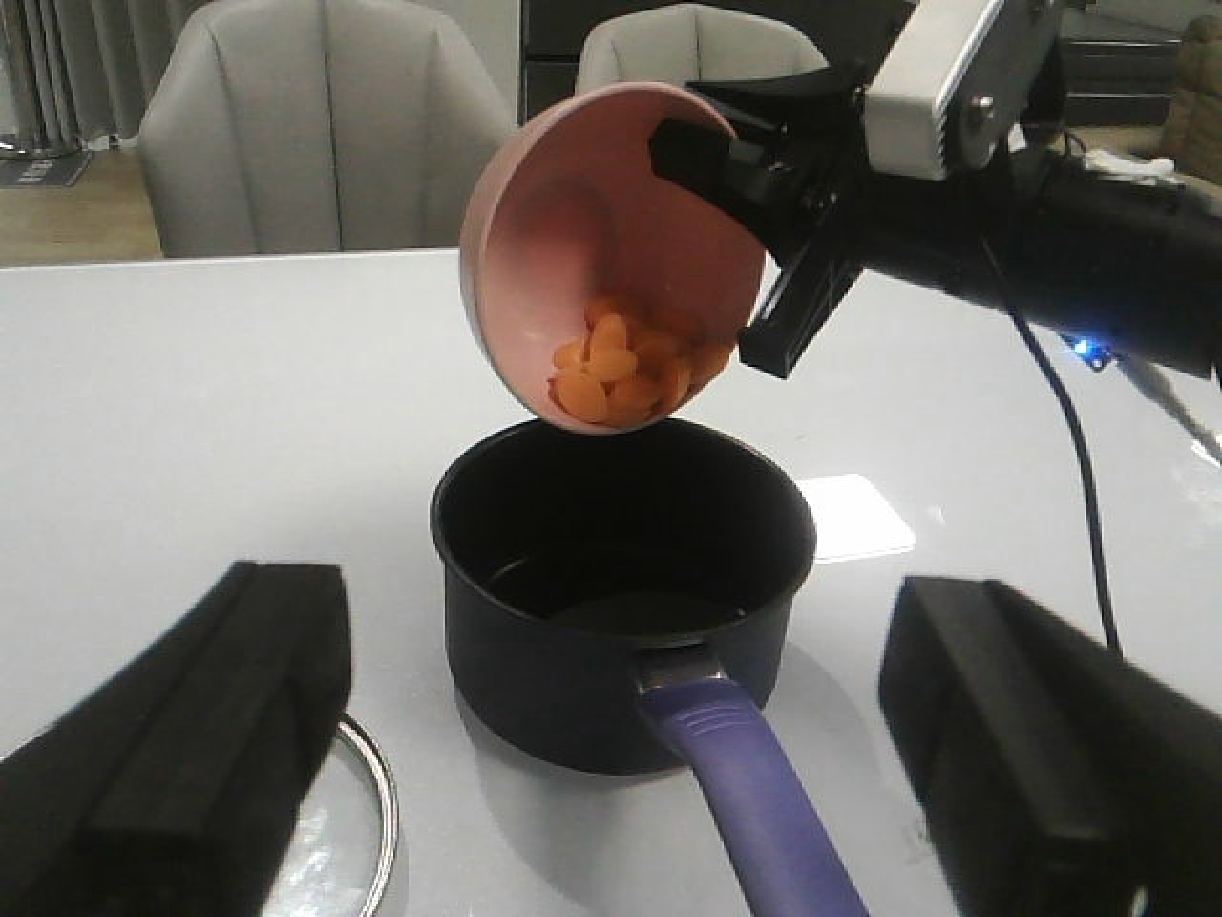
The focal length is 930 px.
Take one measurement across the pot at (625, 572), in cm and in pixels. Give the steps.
Physical span: about 13.9 cm
Edges: (464, 698), (780, 657)
Span in pixels = sqrt((780 - 464)^2 + (698 - 657)^2) = 319 px
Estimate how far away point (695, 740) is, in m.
0.30
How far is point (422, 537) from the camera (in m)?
0.53
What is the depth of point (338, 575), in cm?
9.8
